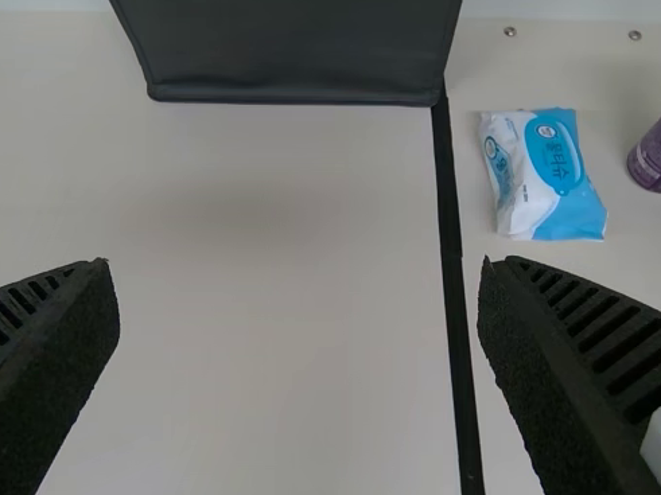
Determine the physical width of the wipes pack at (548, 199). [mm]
Close to 77 mm.
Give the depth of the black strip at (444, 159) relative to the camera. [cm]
Its depth is about 51.5 cm.
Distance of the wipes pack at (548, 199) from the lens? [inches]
Approximately 17.2 in.
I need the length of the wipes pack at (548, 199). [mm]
I'd guess 117 mm.
